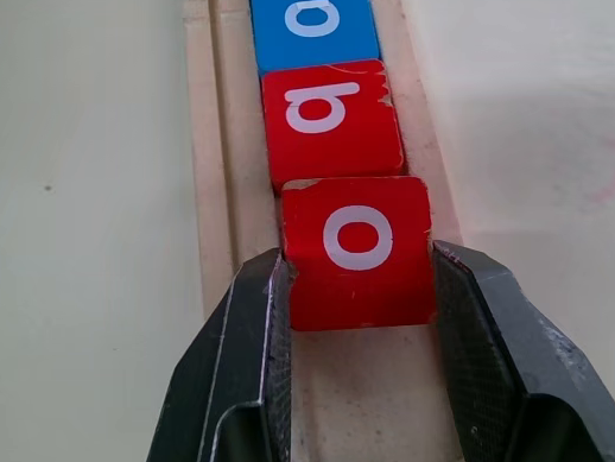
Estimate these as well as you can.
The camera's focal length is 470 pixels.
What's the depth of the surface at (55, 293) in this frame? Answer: 110 millimeters
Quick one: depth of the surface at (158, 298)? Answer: 108 millimeters
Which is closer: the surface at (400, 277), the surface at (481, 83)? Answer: the surface at (400, 277)
